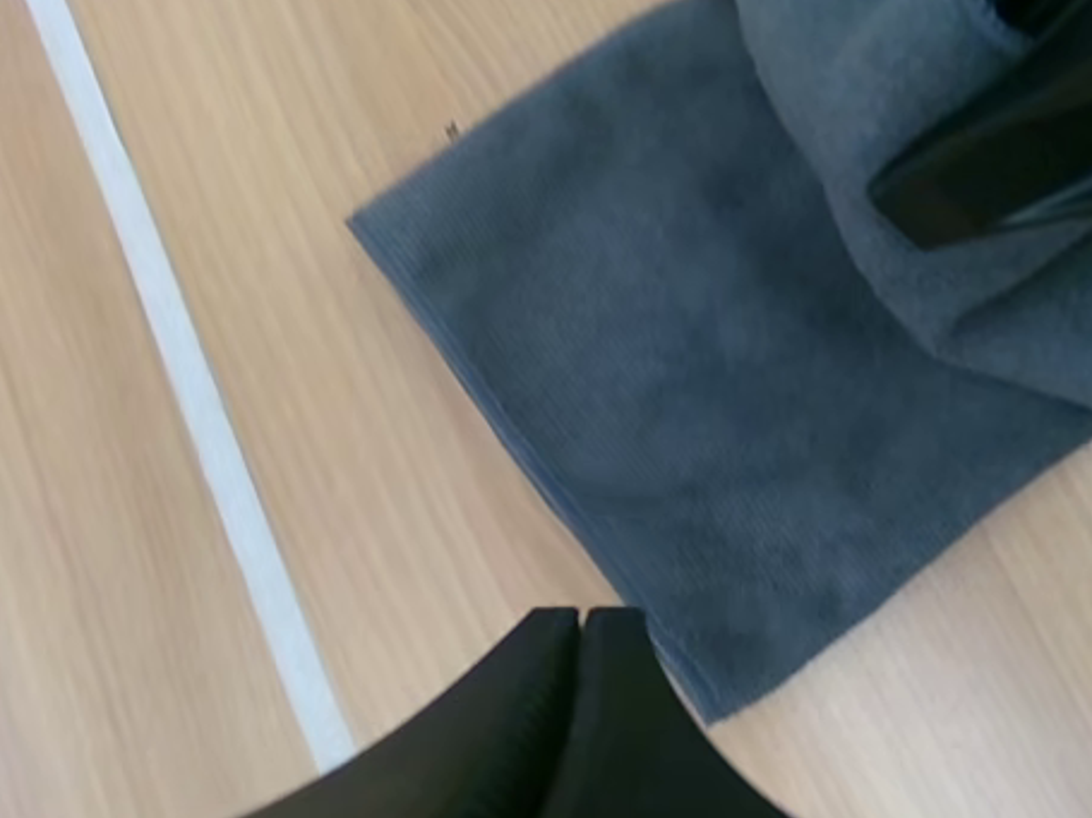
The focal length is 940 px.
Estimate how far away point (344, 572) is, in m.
0.273
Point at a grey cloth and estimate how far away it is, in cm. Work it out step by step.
Location: (769, 401)
Edge pixels: (668, 5), (1015, 489)
Size in the image = √((1015 − 668)² + (489 − 5)²) = 596 px
Real size ≈ 18.7 cm
Depth = focal length × real size ÷ size in the image = 940 × 18.7 ÷ 596 = 29.5 cm
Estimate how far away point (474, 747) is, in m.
0.084
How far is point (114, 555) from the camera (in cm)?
27.4
